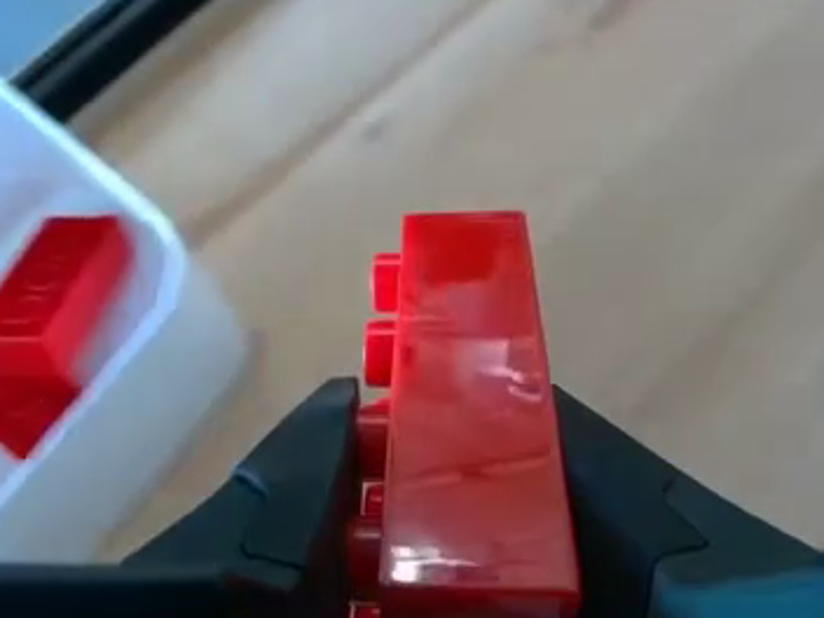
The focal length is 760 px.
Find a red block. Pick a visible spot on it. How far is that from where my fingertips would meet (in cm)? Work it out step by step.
Where the fingertips would meet: at (438, 420), depth ≈ 11.0 cm
Red block: at (481, 581), depth ≈ 7.2 cm
Forward = object depth - fingertip depth = 7.2 - 11.0 = -3.8 cm
Right of the fingertips ≈ 0.1 cm
Down from the fingertips ≈ 0.9 cm
Distance = √(forward² + right² + down²) = √((-3.8)² + 0.1² + 0.9²) = 3.9 cm
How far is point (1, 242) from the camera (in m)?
0.314
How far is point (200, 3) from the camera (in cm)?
33.6
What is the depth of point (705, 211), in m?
0.260
